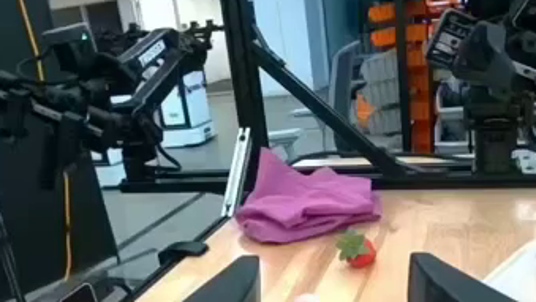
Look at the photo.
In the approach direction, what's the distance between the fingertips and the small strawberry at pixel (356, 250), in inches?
15.1
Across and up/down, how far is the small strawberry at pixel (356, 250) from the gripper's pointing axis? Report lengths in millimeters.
64 to the right, then 195 down
